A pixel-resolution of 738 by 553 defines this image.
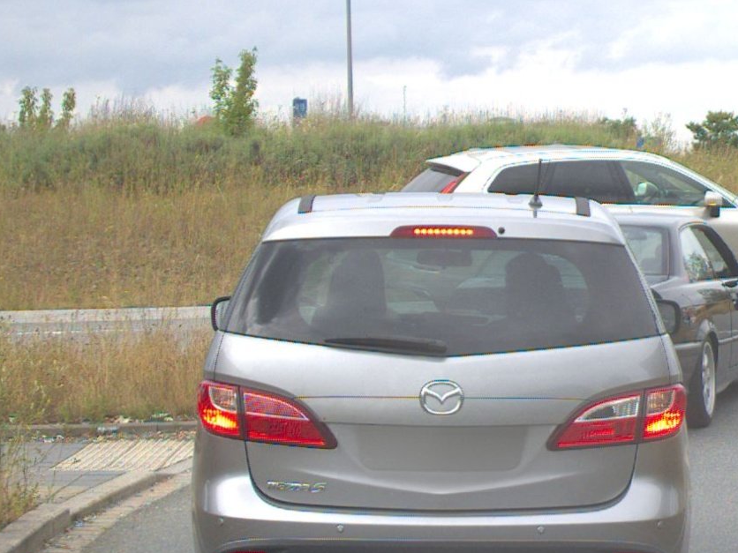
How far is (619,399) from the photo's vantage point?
9.89 m

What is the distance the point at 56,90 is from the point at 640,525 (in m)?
35.5

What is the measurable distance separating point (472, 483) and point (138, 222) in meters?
25.8

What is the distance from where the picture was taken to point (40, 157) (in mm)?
39407

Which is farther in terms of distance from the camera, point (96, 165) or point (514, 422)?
point (96, 165)

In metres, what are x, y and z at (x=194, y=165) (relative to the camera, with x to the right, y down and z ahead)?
(-2.20, -1.39, 38.26)

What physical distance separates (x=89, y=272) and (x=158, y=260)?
2.64ft

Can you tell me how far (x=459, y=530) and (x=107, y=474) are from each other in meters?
6.85

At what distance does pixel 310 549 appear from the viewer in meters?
9.89

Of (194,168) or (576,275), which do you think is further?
(194,168)

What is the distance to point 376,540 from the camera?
9.80m

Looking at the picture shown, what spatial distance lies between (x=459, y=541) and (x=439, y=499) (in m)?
0.17

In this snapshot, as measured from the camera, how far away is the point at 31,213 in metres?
35.8

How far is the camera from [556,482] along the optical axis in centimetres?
992

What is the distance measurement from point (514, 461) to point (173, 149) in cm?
2870

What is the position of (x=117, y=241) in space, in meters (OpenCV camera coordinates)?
(-2.87, -0.40, 34.79)

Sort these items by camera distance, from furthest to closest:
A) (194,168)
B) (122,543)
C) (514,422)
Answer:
(194,168)
(122,543)
(514,422)

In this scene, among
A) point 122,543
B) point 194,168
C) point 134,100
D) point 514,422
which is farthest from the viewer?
point 134,100

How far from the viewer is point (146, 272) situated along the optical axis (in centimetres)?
3294

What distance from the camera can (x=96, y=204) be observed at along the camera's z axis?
119 feet

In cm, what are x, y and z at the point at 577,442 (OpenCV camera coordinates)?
(68, 54, 986)

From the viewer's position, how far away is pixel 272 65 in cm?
4123

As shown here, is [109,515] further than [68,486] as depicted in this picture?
No
